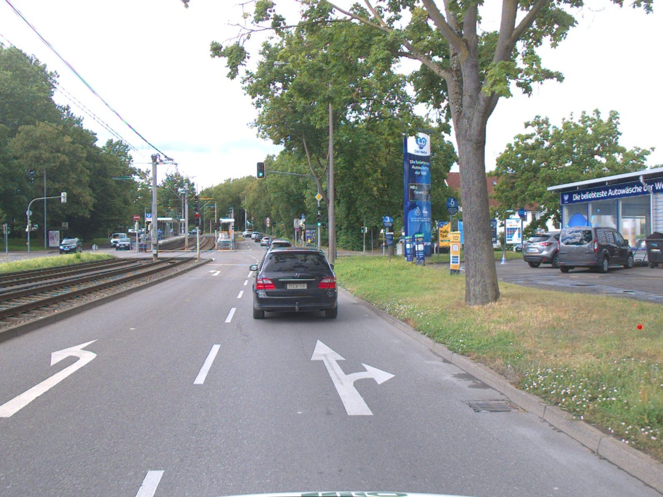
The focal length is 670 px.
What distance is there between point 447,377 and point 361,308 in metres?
7.96

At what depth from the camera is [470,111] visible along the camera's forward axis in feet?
42.6

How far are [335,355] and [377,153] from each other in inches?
1440

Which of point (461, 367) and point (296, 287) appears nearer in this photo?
point (461, 367)

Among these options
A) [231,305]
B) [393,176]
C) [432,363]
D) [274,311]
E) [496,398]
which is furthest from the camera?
[393,176]

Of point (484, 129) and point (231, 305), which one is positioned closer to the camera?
point (484, 129)

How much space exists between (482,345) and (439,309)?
4.13 m

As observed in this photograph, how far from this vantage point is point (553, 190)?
4472 cm

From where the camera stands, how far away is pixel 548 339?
349 inches

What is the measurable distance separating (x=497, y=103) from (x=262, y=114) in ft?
108

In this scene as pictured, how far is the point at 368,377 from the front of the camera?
26.6 feet

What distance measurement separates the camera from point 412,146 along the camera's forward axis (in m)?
40.4

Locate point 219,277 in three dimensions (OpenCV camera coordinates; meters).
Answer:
(-4.94, 1.21, 29.55)

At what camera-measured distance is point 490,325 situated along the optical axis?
10.5m

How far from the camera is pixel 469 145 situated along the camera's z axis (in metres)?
12.9

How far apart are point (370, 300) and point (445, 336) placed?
6769 millimetres

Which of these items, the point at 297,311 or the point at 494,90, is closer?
the point at 494,90

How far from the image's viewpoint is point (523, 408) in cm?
660

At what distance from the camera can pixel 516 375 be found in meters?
7.30

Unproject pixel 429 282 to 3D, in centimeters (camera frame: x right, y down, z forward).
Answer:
(276, 92, 1895)

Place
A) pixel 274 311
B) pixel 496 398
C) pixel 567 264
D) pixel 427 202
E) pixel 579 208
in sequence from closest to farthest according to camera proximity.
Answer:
pixel 496 398 < pixel 274 311 < pixel 567 264 < pixel 579 208 < pixel 427 202

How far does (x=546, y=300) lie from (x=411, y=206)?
28.1m

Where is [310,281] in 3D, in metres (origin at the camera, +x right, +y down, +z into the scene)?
(-0.40, 0.60, 12.94)
